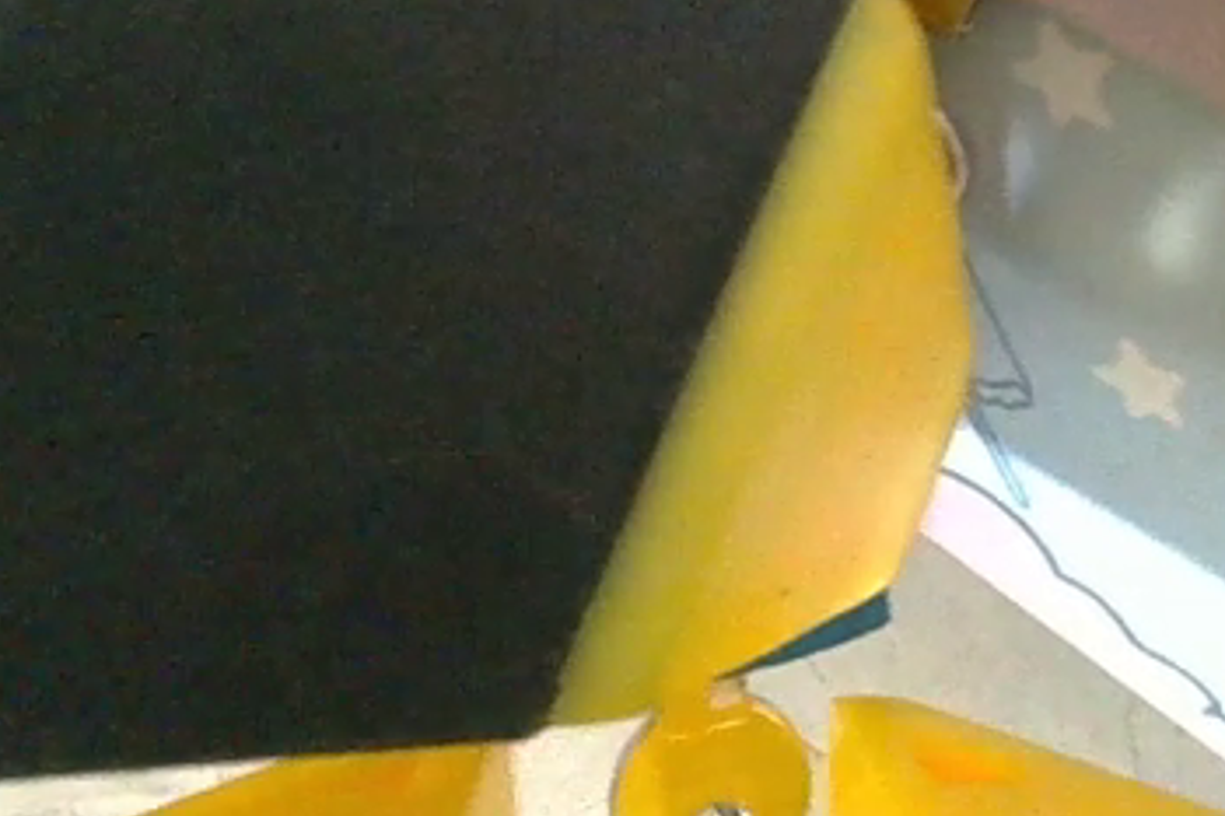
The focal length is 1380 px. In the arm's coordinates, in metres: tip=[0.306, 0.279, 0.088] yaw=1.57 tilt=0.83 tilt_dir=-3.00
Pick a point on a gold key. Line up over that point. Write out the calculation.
Gold key: at (705, 814)
Going straight down, the gripper lands at: (667, 772)
Offset right in the image ~ 0.002 m
Offset up in the image ~ -0.002 m
Image right, in the arm's axes = (cos(yaw), sin(yaw)) = (cos(1.57), sin(1.57)) = (0.001, 1.000)
Image up, in the arm's axes = (-sin(yaw), cos(yaw)) = (-1.000, 0.001)
Move = offset right * image right + offset up * image up = 0.002 * (0.001, 1.000) + (-0.002) * (-1.000, 0.001) = (0.002, 0.002) m
New position = tip + move = (0.306, 0.279) + (0.002, 0.002) = (0.308, 0.281) m
Length of the move = sqrt(0.002**2 + 0.002**2) = 0.003 m
Already lined up (within 0.02 m)? 0.003 < 0.02, so yes
